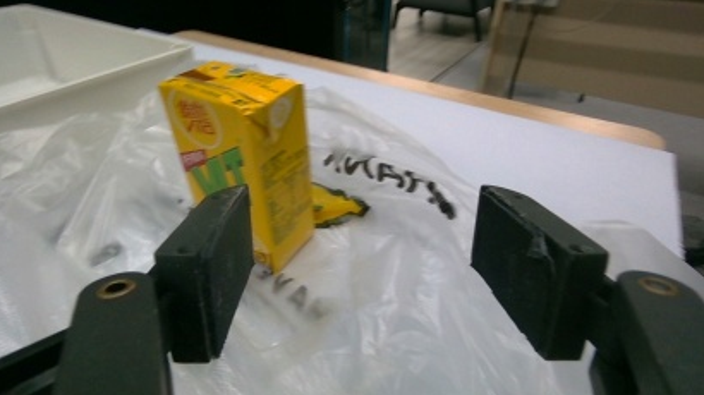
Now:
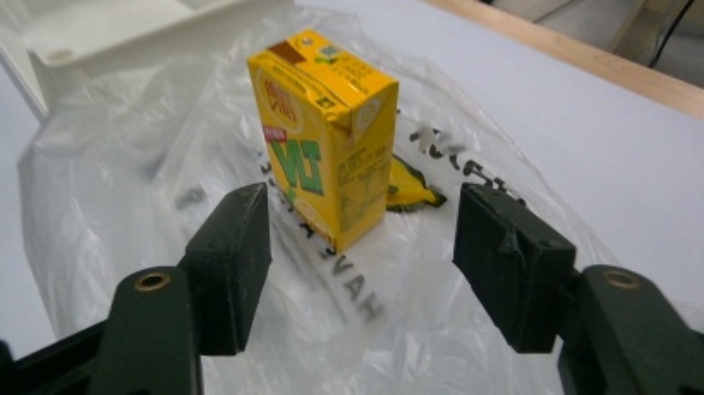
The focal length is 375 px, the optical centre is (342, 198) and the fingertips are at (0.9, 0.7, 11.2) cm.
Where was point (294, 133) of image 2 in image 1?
[213, 148]
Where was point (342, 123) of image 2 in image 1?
[258, 119]
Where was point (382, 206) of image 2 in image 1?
[310, 222]
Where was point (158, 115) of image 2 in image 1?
[62, 171]
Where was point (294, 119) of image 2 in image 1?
[211, 131]
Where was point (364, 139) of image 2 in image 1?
[282, 140]
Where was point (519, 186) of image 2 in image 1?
[427, 173]
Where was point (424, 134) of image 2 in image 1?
[337, 156]
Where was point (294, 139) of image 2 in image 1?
[214, 155]
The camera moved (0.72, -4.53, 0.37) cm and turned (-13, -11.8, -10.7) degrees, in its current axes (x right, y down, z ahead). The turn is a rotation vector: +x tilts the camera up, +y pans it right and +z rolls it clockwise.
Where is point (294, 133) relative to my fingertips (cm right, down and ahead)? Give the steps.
Match in image 1: (213, 148)
Lens distortion: small
With the camera's turn undone = (213, 148) rotated by (13, 11.8, 10.7) degrees = (309, 45)
Disparity in y = 45 - 133 = -88 px
Pixels from centre = 45 - 198 = -153 px
Depth = (focal length × move down - pixels from centre × move ahead) / disparity = (375 × (-4.53) - (-153) × 0.37) / (-88) = (-1698.75 - (-56.61)) / (-88) = -1642.14 / (-88) = 18.7 cm
Right of the camera = (x - centre x) × depth / focal length = (294 - 342) × 18.7 / 375 = -2.4 cm
Down from the camera = (y - centre y) × depth / focal length = (133 - 198) × 18.7 / 375 = -3.2 cm
From the fingertips = (right, down, depth) - fingertips = (-2.4, -3.2, 18.7) - (0.9, 0.7, 11.2) = (-3.3, -3.9, 7.5) cm
Would closing now pinch that exact spot? no
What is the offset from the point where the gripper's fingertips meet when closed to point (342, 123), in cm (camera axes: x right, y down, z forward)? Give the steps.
Match in image 1: (258, 119)
Lens distortion: small
With the camera's turn undone = (258, 119) rotated by (13, 11.8, 10.7) degrees = (358, 19)
Disparity in y = 19 - 123 = -104 px
Pixels from centre = 19 - 198 = -179 px
Depth = (focal length × move down - pixels from centre × move ahead) / disparity = (375 × (-4.53) - (-179) × 0.37) / (-104) = (-1698.75 - (-66.23)) / (-104) = -1632.52 / (-104) = 15.7 cm
Right of the camera = (x - centre x) × depth / focal length = (342 - 342) × 15.7 / 375 = 0.0 cm
Down from the camera = (y - centre y) × depth / focal length = (123 - 198) × 15.7 / 375 = -3.1 cm
From the fingertips = (right, down, depth) - fingertips = (0.0, -3.1, 15.7) - (0.9, 0.7, 11.2) = (-0.9, -3.8, 4.5) cm
Would closing now pinch that exact spot? no
